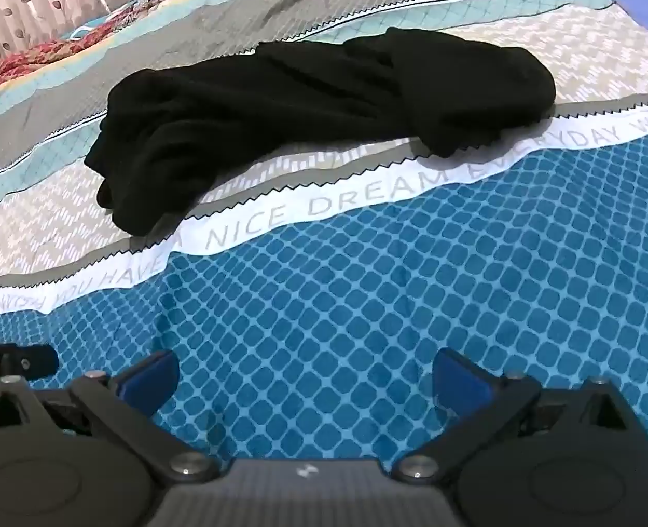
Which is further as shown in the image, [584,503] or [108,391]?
[108,391]

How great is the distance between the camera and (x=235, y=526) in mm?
43

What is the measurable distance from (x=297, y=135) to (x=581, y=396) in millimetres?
272

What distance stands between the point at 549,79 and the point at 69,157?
694 mm

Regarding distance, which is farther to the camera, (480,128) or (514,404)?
(480,128)

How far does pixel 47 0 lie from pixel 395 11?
141.5 cm

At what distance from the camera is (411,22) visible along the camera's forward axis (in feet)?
1.282

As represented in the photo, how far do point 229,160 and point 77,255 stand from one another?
172 mm

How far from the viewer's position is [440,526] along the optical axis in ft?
0.141

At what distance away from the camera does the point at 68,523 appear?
0.118 ft

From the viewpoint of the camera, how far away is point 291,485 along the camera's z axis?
0.174 feet

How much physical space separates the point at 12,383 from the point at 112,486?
1.92 inches

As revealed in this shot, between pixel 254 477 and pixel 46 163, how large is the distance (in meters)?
0.777

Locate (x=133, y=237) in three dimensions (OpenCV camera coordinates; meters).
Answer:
(-0.161, -0.023, 0.298)

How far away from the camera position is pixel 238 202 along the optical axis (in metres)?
0.274

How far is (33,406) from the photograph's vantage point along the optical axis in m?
0.062

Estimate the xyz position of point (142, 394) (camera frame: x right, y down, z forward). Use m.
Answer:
(-0.053, 0.038, 0.100)

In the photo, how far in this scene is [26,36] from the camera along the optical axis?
1.007 meters

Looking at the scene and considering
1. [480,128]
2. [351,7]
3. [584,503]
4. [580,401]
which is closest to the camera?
[584,503]

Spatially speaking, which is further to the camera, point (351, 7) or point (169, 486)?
point (351, 7)

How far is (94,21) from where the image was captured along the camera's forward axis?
3.303 ft

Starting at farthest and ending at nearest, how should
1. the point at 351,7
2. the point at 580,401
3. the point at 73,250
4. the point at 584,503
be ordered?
the point at 351,7 > the point at 73,250 > the point at 580,401 > the point at 584,503

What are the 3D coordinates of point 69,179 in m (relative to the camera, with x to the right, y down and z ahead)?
(-0.403, -0.135, 0.508)
